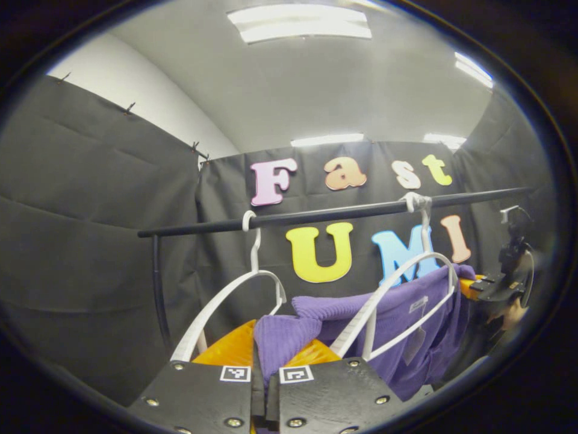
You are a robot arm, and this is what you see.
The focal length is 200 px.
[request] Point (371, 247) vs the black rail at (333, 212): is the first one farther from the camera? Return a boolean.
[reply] True
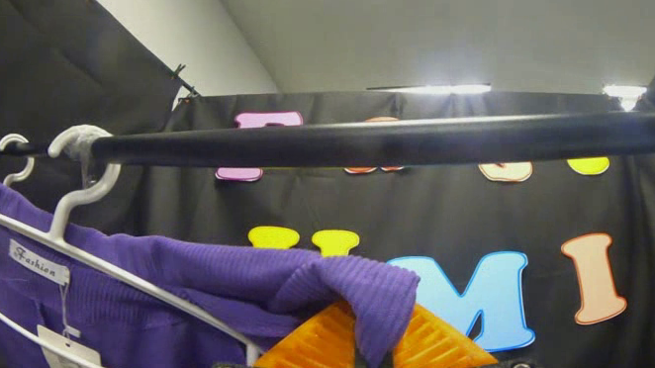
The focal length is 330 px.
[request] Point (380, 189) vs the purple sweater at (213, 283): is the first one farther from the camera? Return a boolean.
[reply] True
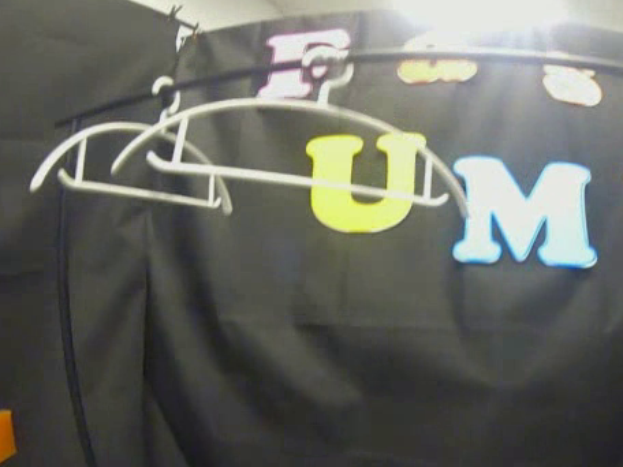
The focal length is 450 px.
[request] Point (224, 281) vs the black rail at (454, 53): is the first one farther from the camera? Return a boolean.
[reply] True
